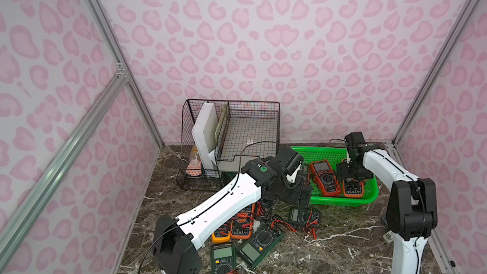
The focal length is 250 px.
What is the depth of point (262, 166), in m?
0.569
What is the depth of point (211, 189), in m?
1.049
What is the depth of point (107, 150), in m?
0.888
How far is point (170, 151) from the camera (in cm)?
120.9
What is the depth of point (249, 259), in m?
0.845
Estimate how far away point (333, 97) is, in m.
1.085
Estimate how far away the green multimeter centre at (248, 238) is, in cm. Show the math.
Physical span ≈ 9.8 cm
Edge pixels: (240, 249), (256, 227)
Span in the image = √((256 - 240)² + (249 - 227)²) = 27 px
Depth = focal length · physical span / span in the image = 250 · 9.8 / 27 = 90.7 cm
